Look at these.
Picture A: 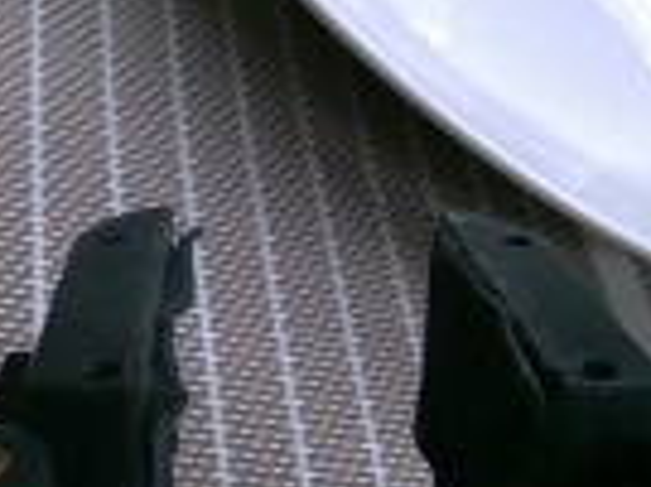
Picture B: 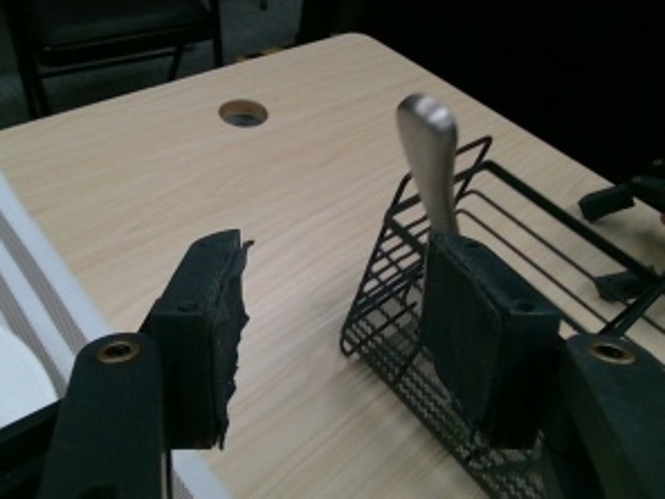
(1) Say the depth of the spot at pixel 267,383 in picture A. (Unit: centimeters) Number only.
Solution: 15.6
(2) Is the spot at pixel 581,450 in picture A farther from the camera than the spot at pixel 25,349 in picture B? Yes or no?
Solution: no
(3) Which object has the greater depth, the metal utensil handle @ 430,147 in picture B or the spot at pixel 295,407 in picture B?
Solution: spot at pixel 295,407 in picture B
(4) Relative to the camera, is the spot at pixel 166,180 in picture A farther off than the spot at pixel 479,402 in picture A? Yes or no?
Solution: yes
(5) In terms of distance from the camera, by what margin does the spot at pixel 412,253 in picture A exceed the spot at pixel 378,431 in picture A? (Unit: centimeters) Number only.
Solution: 2.9
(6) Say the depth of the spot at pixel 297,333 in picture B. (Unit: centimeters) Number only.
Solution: 32.3
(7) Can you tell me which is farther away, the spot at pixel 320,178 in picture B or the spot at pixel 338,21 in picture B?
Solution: spot at pixel 338,21 in picture B
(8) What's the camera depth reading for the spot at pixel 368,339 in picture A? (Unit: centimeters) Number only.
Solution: 17.2
